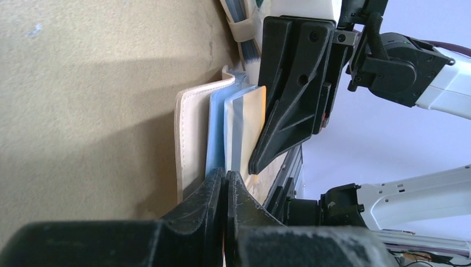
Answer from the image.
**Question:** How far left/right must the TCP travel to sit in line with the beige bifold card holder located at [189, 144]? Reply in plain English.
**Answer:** Centering the tool tip on the beige bifold card holder located at [189, 144] calls for a sideways translation of 0.8 inches left.

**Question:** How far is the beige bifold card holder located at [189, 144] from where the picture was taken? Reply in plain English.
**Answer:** The camera depth at the beige bifold card holder located at [189, 144] is 5.5 inches.

